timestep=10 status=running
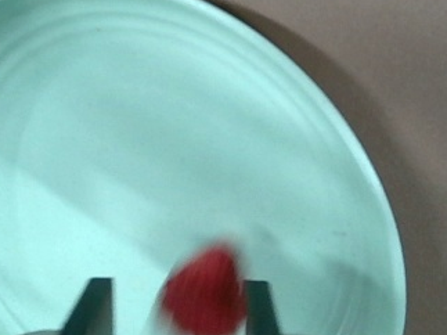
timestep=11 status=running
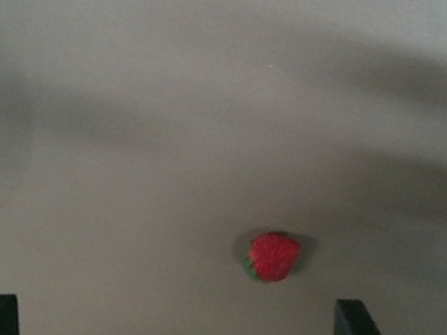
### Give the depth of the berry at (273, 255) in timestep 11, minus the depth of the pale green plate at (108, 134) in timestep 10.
0.141 metres

